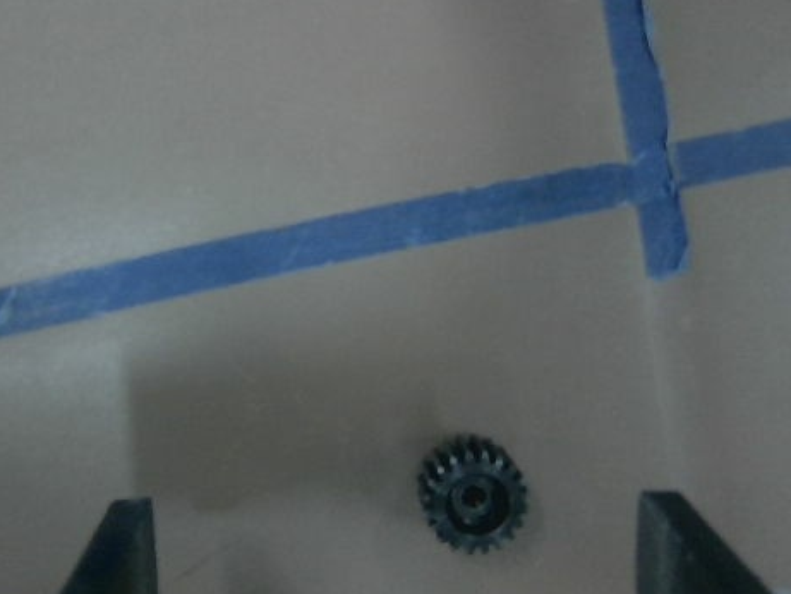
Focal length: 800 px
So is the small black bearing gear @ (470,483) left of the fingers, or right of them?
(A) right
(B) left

(A) right

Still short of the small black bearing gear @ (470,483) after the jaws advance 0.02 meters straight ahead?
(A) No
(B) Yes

(A) No

